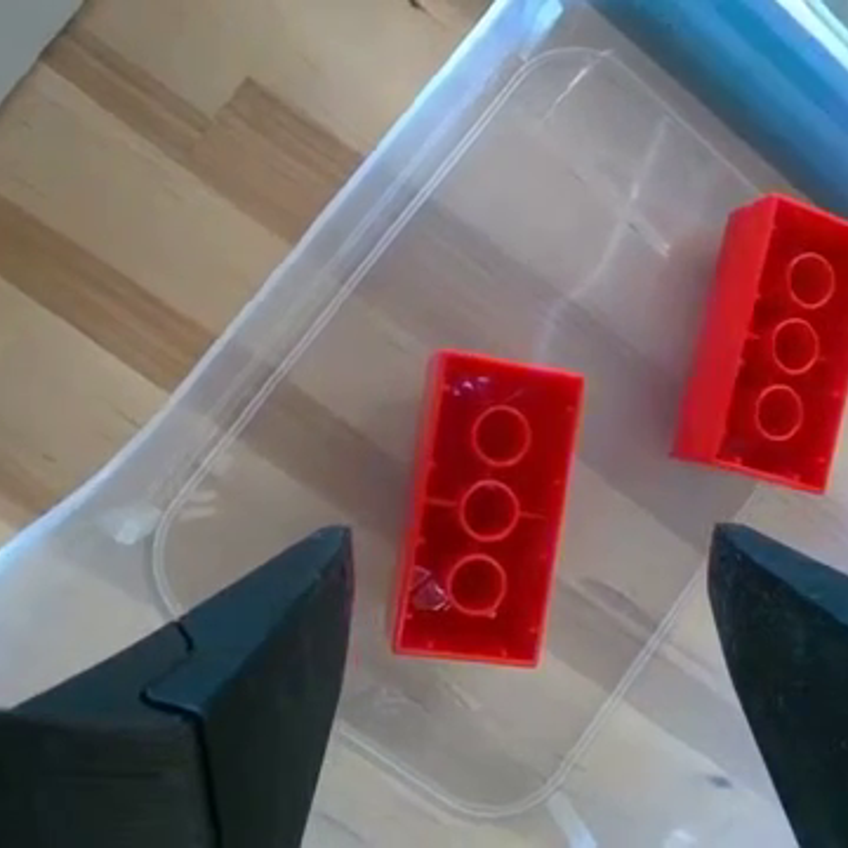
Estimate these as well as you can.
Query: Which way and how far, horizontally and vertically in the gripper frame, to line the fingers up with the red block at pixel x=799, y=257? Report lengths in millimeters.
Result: right: 68 mm, up: 30 mm
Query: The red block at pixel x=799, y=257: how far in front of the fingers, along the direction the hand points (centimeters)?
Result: 8.5 cm
